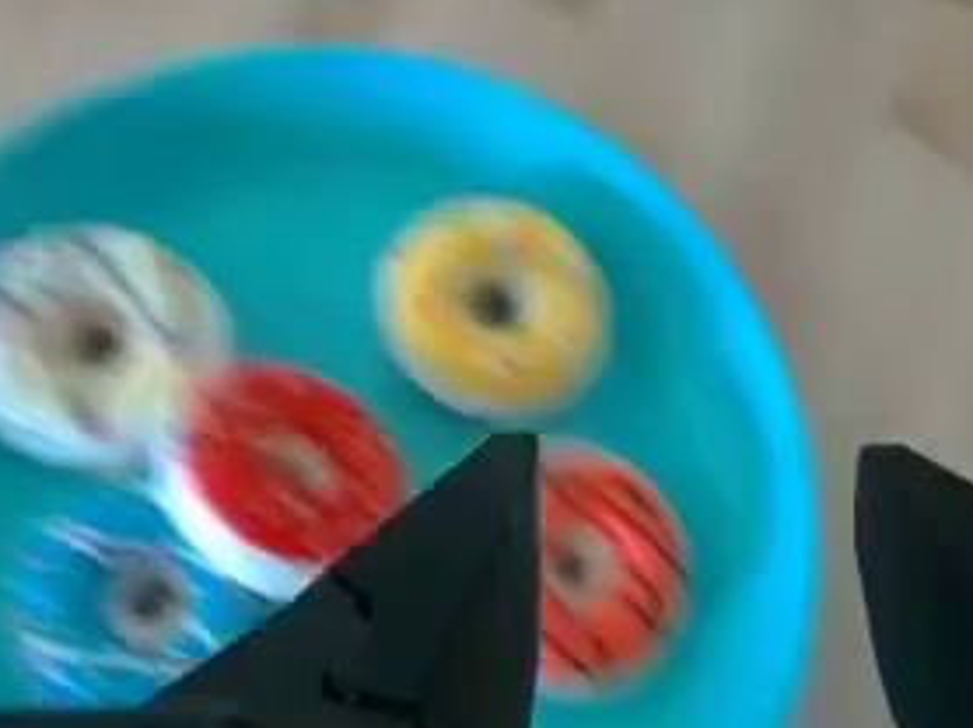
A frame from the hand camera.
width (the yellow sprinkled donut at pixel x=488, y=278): 5 centimeters
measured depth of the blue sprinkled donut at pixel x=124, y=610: 21 centimeters
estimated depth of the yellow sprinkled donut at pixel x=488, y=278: 25 centimeters
